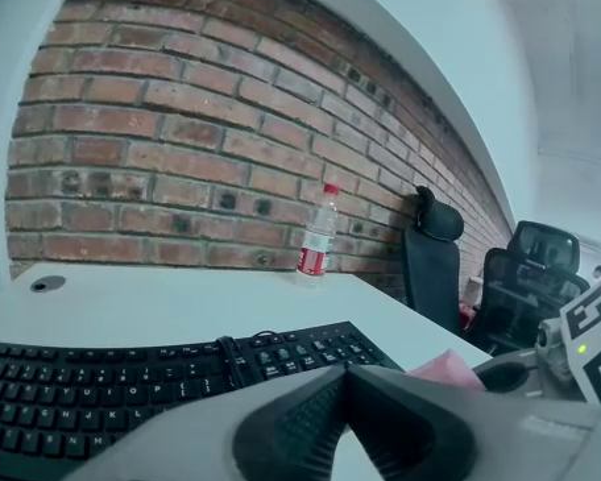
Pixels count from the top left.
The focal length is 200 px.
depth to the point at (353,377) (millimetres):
84
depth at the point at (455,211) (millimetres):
653
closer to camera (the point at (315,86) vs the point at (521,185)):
point at (315,86)
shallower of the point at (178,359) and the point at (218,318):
point at (178,359)
